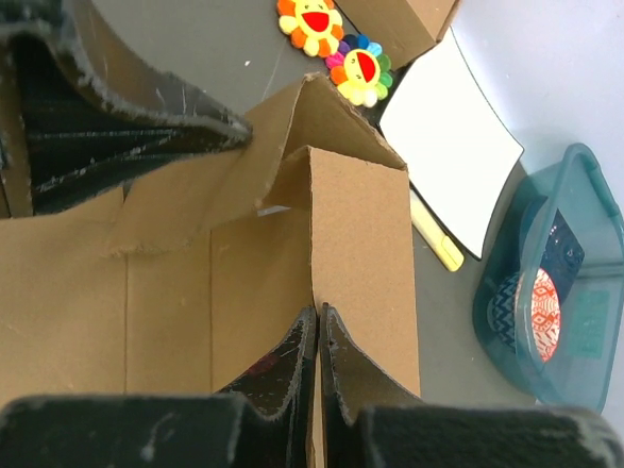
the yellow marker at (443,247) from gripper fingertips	35.4 cm
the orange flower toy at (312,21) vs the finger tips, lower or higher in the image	higher
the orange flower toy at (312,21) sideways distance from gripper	1.1 cm left
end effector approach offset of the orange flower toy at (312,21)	32.5 cm
